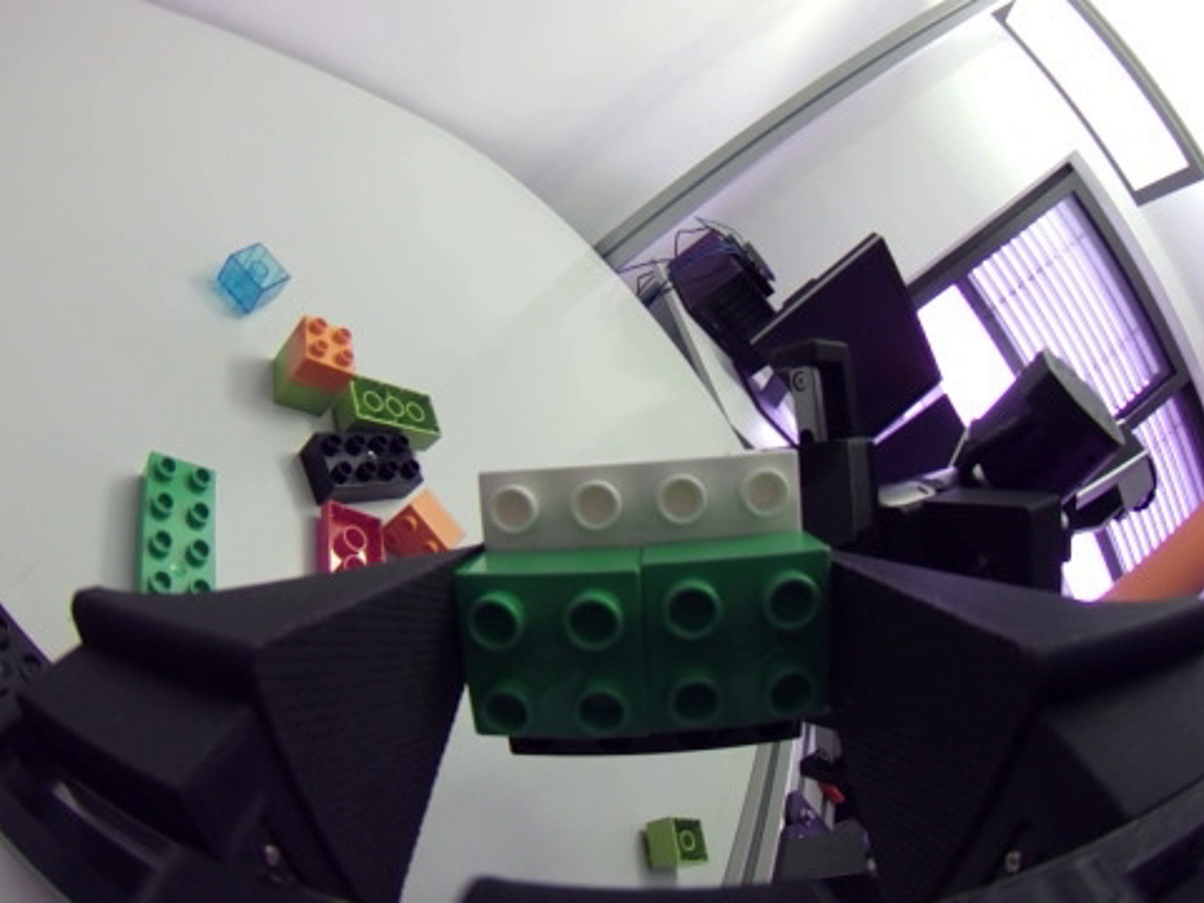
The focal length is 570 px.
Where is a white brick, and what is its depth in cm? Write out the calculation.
Position in the image: (645, 497)
Edges: (483, 514), (799, 491)
Size in the image = √((799 - 483)² + (514 - 491)²) = 317 px
Real size ≈ 6.4 cm
Depth = focal length · real size / size in the image = 570 · 6.4 / 317 = 11.5 cm
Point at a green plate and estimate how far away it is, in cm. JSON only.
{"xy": [181, 522], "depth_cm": 15.7}
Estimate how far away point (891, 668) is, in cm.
7.4
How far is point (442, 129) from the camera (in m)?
0.769
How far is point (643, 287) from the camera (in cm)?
168.9
